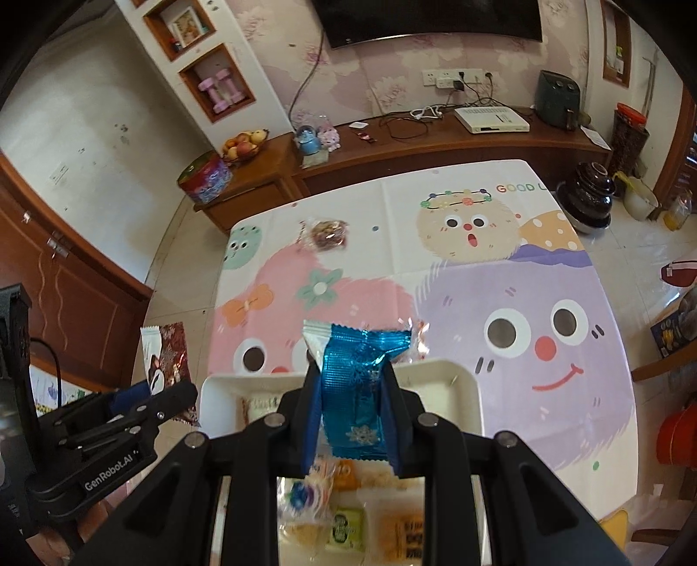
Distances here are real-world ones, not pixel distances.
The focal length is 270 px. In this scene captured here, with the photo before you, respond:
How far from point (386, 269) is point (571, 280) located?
290mm

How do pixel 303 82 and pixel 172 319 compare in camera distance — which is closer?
pixel 303 82

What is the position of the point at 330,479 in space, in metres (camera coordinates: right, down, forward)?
(-0.020, 0.187, 0.233)

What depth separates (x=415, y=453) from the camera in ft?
0.225

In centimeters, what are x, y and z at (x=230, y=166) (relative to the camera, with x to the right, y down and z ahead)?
(-60.0, -67.4, 112.7)

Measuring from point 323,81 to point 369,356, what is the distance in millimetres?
1440

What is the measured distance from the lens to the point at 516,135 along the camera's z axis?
0.876m

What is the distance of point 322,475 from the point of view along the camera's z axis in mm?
231

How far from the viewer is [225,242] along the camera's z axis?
5.353 feet

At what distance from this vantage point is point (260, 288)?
1.463ft

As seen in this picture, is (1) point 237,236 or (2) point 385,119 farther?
(2) point 385,119

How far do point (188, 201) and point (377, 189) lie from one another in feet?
8.109

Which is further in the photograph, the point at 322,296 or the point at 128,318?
the point at 128,318

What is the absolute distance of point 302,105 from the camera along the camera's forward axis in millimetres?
1124

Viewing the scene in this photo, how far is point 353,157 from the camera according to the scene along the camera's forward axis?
1052 mm

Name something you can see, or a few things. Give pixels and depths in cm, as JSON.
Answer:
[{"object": "bench", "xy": [566, 392], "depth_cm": 23.5}]

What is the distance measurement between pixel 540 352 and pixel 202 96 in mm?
1625

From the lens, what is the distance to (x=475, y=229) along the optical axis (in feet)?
1.232
